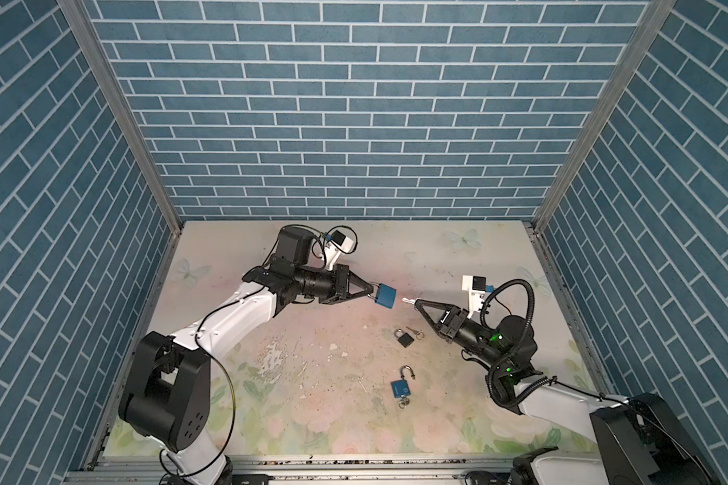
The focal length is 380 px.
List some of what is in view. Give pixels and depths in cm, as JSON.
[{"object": "blue padlock near with key", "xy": [400, 388], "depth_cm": 88.3}, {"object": "black padlock with keys", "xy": [405, 338], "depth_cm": 97.8}]
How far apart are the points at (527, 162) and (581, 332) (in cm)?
50.2
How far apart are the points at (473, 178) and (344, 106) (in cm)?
44.6
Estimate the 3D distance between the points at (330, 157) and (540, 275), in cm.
70.5
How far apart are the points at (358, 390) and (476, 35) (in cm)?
83.8
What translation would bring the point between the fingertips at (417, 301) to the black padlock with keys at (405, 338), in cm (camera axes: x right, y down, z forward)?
0.5, 11.6, 17.9
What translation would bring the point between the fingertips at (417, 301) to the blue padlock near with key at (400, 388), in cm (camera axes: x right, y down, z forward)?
-2.2, 21.1, 8.4
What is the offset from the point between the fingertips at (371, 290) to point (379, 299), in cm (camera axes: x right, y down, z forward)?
1.5, 1.9, 0.0
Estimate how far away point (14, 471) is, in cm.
65.6
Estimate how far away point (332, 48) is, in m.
0.853
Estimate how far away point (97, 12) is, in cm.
79.9
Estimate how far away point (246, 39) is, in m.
0.839
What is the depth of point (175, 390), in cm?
45.6
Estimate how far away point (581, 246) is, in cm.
106.8
